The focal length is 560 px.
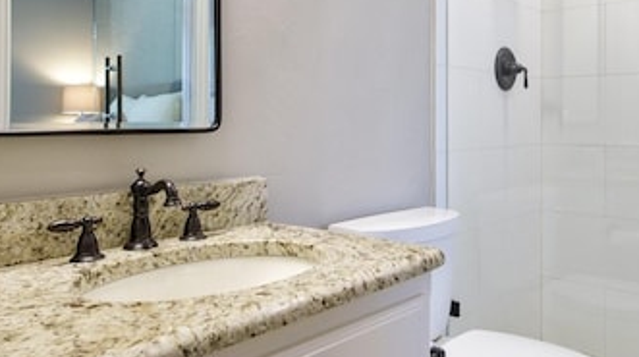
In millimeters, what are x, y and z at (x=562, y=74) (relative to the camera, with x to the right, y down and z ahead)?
(1009, -428, 2145)

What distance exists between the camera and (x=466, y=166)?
6.65 feet

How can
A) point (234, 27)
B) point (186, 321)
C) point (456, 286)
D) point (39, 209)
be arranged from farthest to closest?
point (456, 286), point (234, 27), point (39, 209), point (186, 321)

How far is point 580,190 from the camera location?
6.86ft

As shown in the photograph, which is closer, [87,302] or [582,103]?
[87,302]

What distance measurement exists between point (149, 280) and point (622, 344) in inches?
66.8

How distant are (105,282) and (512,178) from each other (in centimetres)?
160

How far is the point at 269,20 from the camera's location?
140cm

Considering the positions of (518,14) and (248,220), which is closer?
(248,220)

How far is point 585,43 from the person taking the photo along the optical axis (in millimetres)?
2069

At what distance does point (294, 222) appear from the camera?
1.51 meters

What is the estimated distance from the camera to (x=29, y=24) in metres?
1.09

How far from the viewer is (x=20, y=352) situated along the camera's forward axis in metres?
0.69

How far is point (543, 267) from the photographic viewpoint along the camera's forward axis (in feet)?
7.41

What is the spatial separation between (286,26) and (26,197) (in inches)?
26.8

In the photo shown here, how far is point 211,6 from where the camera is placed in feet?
4.24

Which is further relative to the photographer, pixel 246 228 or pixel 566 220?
pixel 566 220

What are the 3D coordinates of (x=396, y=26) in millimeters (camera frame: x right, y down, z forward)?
(249, -488, 1727)

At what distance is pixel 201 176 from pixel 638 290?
1.57 m

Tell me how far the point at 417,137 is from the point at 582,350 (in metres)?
1.10

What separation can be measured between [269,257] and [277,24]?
1.93 ft

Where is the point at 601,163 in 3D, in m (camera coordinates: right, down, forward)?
(1.08, -0.05, 1.98)

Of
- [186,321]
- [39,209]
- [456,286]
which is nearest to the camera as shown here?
[186,321]
